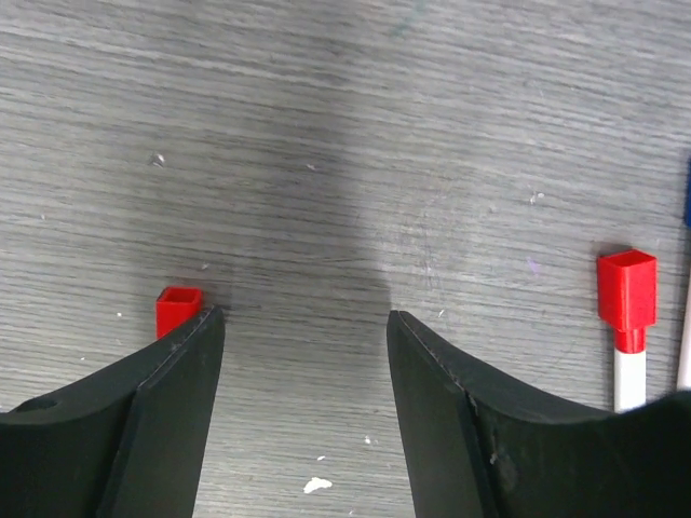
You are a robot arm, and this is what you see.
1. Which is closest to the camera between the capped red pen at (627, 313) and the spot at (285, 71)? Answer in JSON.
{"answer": "spot at (285, 71)"}
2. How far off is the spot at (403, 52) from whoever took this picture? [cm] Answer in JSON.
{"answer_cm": 13.5}
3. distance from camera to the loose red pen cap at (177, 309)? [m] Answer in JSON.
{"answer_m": 0.138}
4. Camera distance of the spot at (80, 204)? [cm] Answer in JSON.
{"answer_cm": 13.4}
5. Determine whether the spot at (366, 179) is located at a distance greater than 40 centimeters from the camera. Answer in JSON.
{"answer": false}
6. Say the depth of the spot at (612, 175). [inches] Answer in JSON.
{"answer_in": 6.1}
